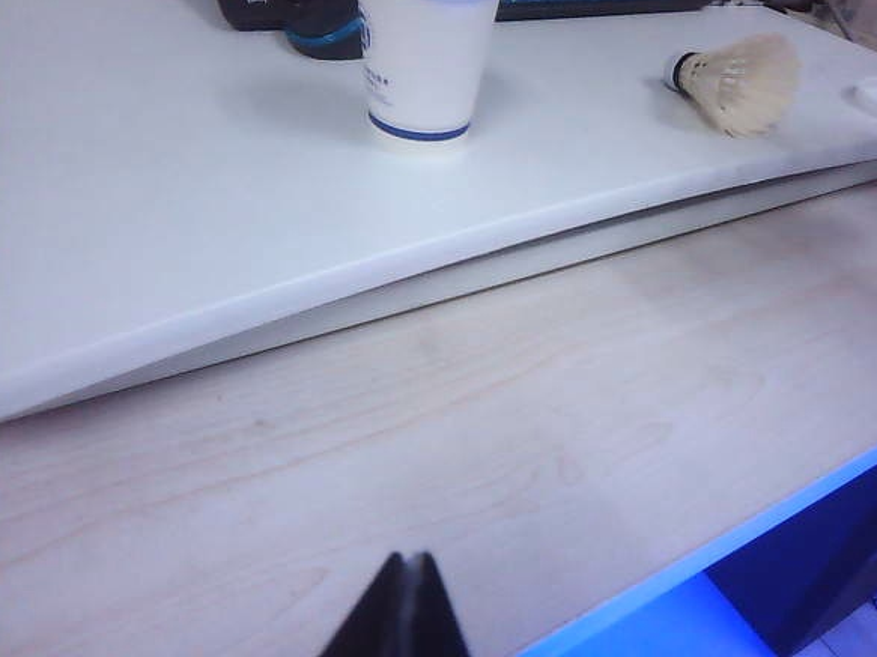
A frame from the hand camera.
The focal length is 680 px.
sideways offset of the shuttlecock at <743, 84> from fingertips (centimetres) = right 17.3
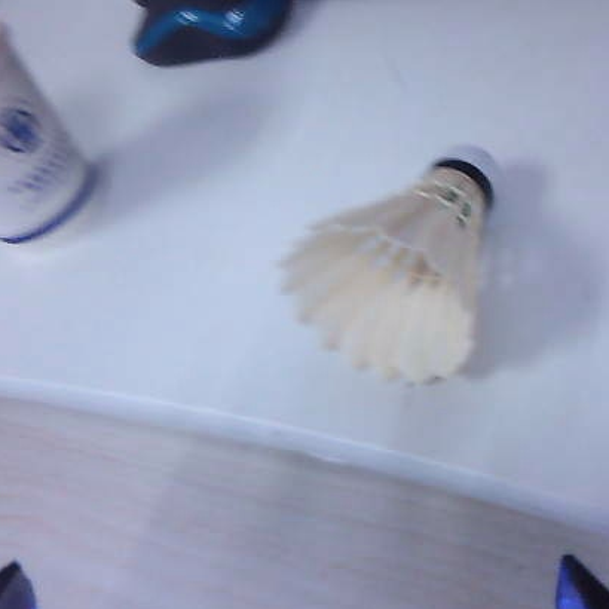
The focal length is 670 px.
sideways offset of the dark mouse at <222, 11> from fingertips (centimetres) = left 7.2
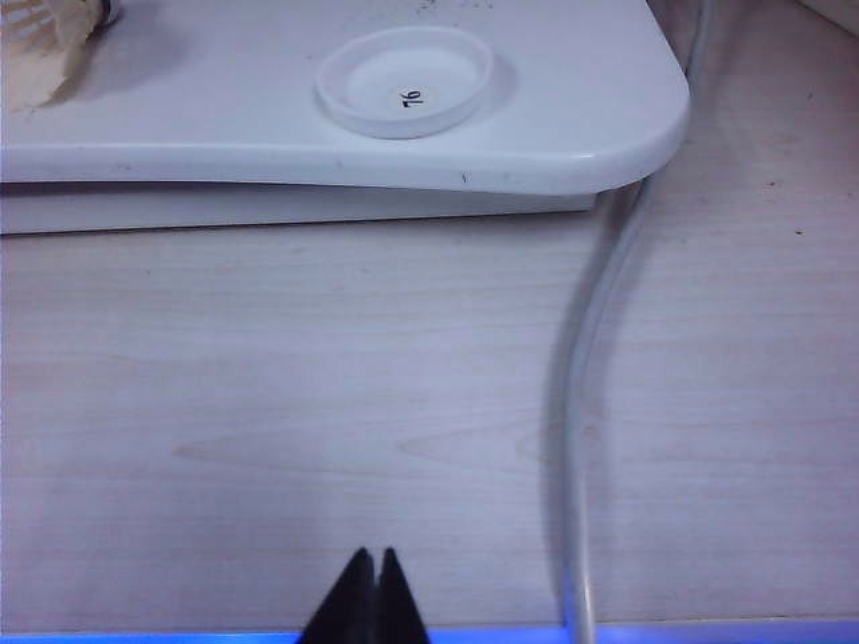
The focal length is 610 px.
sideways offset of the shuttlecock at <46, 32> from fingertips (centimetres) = left 16.4
